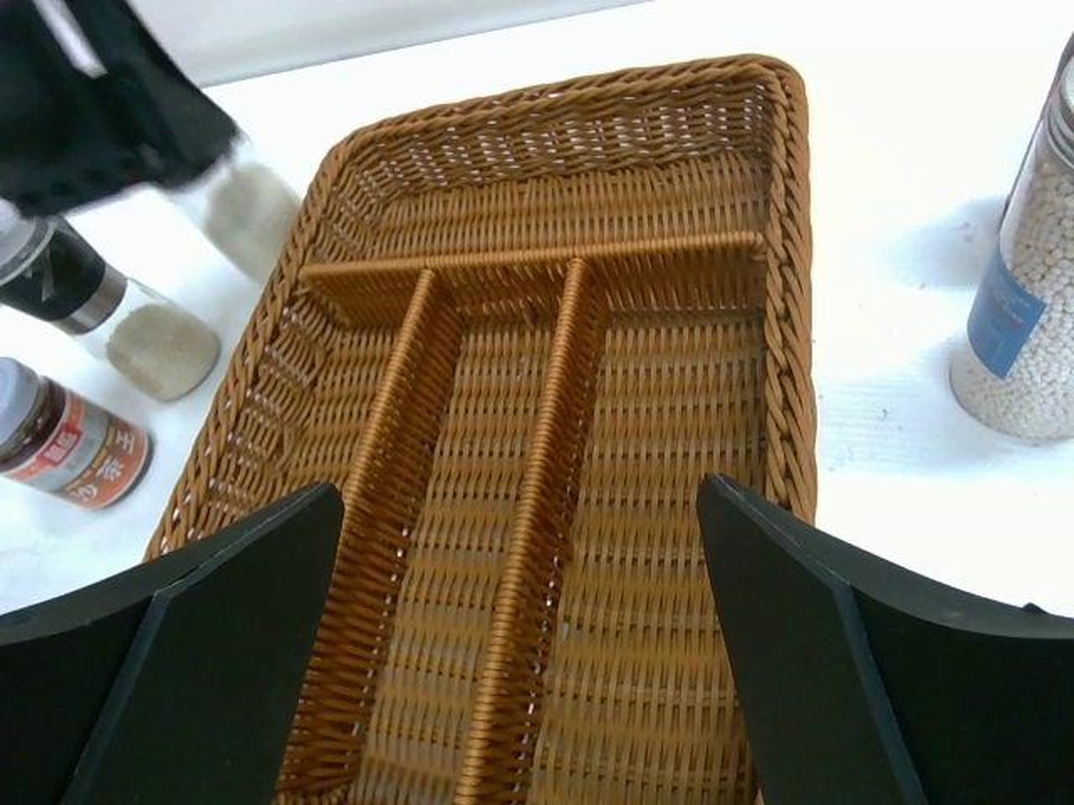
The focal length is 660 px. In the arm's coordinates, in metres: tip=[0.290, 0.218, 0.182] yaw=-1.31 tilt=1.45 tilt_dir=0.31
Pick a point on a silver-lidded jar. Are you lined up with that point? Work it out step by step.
Silver-lidded jar: pixel (57, 280)
Spot straight below the gripper: (654, 645)
Error right in the image ≈ -0.293 m
Error up in the image ≈ 0.194 m
Image right, in the arm's axes = (cos(yaw), sin(yaw)) = (cos(-1.31), sin(-1.31)) = (0.258, -0.966)
Image up, in the arm's axes = (-sin(yaw), cos(yaw)) = (0.966, 0.258)
Move = error right × image right + error up × image up = -0.293 × (0.258, -0.966) + 0.194 × (0.966, 0.258) = (0.112, 0.333) m
Goal = tip + move = (0.290, 0.218) + (0.112, 0.333) = (0.402, 0.551) m
Length of the move = √(0.112² + 0.333²) = 0.351 m
Lined up (within 0.02 m)? 0.351 ≥ 0.02, so no
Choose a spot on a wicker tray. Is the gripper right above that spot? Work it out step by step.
Wicker tray: pixel (531, 317)
Spot straight below the gripper: (654, 645)
Error right in the image ≈ -0.048 m
Error up in the image ≈ 0.176 m
Image right, in the arm's axes = (cos(yaw), sin(yaw)) = (cos(-1.31), sin(-1.31)) = (0.258, -0.966)
Image up, in the arm's axes = (-sin(yaw), cos(yaw)) = (0.966, 0.258)
Move = error right × image right + error up × image up = -0.048 × (0.258, -0.966) + 0.176 × (0.966, 0.258) = (0.158, 0.092) m
Goal = tip + move = (0.290, 0.218) + (0.158, 0.092) = (0.448, 0.310) m
Length of the move = √(0.158² + 0.092²) = 0.183 m
Lined up (within 0.02 m)? 0.183 ≥ 0.02, so no
